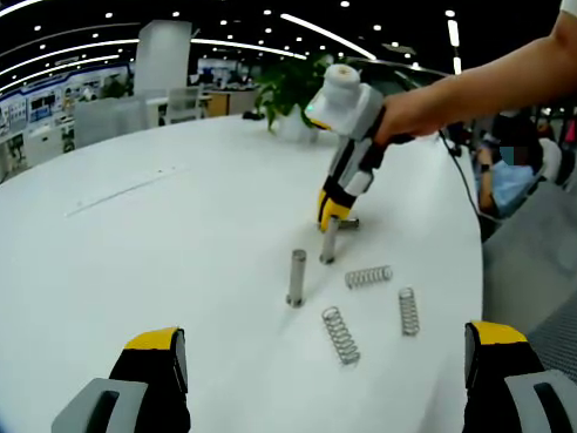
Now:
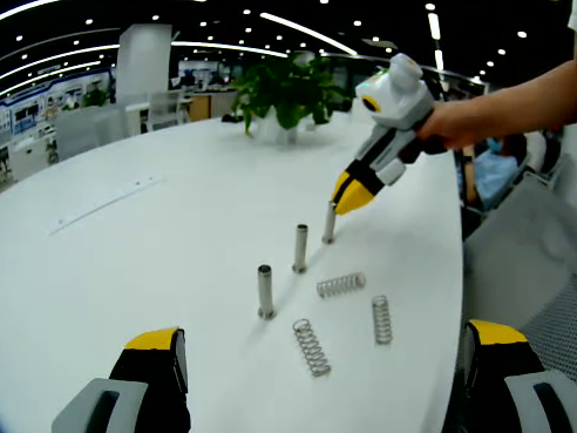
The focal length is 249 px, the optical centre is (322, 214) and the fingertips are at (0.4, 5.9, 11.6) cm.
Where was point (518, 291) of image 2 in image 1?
[534, 292]
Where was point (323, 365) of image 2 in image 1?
[353, 352]
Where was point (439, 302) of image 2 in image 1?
[461, 296]
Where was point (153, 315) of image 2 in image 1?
[168, 310]
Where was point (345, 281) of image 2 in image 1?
[372, 273]
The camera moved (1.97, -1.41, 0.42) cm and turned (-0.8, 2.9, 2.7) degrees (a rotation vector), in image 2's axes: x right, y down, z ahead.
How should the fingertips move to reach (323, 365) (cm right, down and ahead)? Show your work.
In image 1: (353, 352)
Lens distortion: too large to triangulate
Depth ~ 18.1 cm
Right of the camera ~ 0.1 cm
Down from the camera ~ 12.6 cm
From the fingertips = (right, down, depth) - fingertips = (0.1, 12.6, 18.1) - (0.4, 5.9, 11.6) = (-0.3, 6.7, 6.5) cm
If I closed now, would that point be between the fingertips? no
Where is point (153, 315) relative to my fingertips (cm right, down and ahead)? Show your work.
In image 1: (168, 310)
Lens distortion: too large to triangulate
Depth ~ 19.1 cm
Right of the camera ~ -16.8 cm
Down from the camera ~ 10.0 cm
From the fingertips = (right, down, depth) - fingertips = (-16.8, 10.0, 19.1) - (0.4, 5.9, 11.6) = (-17.2, 4.1, 7.5) cm
If I closed now, would that point be between the fingertips? no
